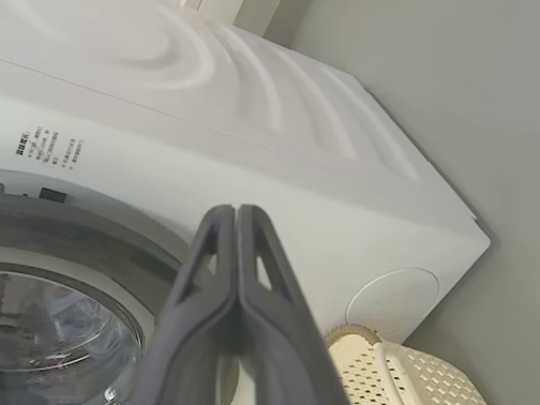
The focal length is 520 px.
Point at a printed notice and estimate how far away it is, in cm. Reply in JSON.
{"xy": [48, 148], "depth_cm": 42.1}
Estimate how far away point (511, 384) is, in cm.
52.4
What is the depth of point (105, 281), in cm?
44.5
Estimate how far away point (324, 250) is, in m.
0.521
